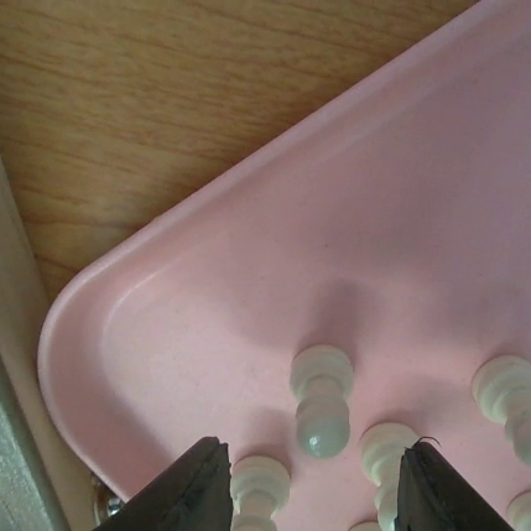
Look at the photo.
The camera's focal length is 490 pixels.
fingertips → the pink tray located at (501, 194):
7 centimeters
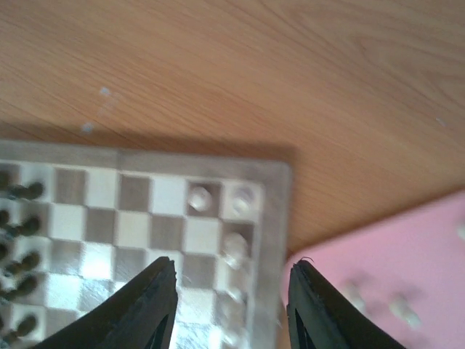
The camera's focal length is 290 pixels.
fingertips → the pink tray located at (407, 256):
23 centimeters
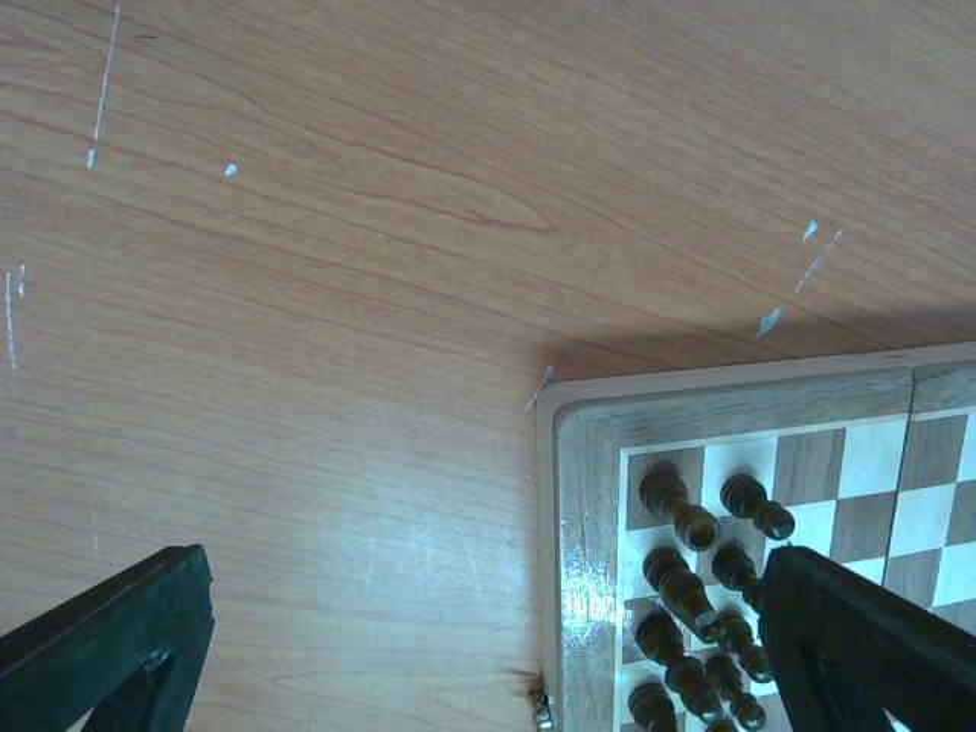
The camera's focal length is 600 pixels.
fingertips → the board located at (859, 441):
20 centimeters
